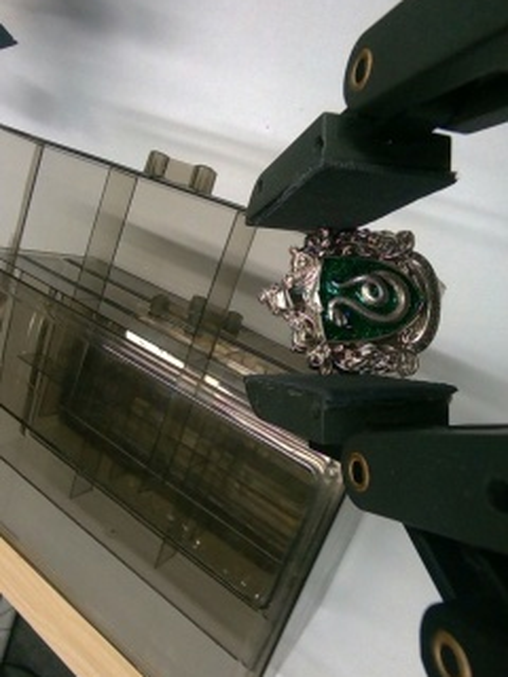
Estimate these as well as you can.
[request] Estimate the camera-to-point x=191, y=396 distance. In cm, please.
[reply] Approx. 16.9 centimetres
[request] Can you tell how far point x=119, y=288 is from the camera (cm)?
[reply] Approx. 26.4 centimetres
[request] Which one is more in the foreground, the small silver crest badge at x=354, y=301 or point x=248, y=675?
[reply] The small silver crest badge at x=354, y=301
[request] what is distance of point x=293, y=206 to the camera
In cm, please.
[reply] Approx. 8.6 centimetres
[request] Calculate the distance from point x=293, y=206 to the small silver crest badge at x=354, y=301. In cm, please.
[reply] Approx. 2.1 centimetres
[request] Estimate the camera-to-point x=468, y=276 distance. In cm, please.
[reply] Approx. 22.3 centimetres
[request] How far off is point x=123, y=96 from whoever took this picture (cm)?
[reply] Approx. 31.8 centimetres
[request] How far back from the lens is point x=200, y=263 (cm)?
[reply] Approx. 29.7 centimetres
